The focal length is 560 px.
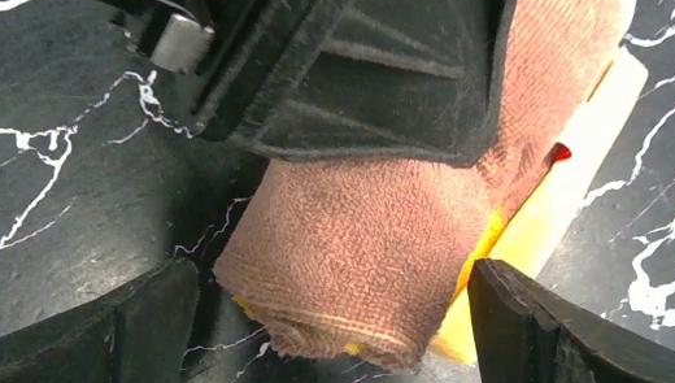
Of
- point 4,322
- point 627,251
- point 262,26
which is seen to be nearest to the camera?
point 262,26

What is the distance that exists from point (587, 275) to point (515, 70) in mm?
93

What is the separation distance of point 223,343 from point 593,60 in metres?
0.135

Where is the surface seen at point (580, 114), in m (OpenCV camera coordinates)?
(0.075, -0.024, 0.170)

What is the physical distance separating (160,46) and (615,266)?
17.3 cm

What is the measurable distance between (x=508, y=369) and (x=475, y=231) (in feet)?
0.130

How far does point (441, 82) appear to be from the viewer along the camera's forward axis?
11.9cm

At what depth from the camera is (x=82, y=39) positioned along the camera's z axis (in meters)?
0.175

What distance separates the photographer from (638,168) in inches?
7.78

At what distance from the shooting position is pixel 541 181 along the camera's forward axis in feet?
0.546

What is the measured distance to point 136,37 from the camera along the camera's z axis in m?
0.086

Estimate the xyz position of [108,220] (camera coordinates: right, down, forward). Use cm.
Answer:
(-6.9, 0.9, 17.4)

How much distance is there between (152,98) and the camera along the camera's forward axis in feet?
0.580

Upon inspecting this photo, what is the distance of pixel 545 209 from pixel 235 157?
0.318 feet

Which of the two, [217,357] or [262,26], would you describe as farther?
[217,357]

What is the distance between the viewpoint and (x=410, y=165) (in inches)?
5.18

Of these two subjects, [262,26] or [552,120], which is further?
[552,120]

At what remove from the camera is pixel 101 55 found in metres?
0.175

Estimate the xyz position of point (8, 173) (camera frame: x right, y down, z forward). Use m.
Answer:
(-0.097, -0.005, 0.171)

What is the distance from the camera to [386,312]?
0.128m

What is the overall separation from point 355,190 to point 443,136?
0.024 meters

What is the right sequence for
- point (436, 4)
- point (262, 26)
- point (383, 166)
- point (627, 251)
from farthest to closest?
1. point (627, 251)
2. point (383, 166)
3. point (436, 4)
4. point (262, 26)

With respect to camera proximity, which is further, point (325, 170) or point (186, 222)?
point (186, 222)
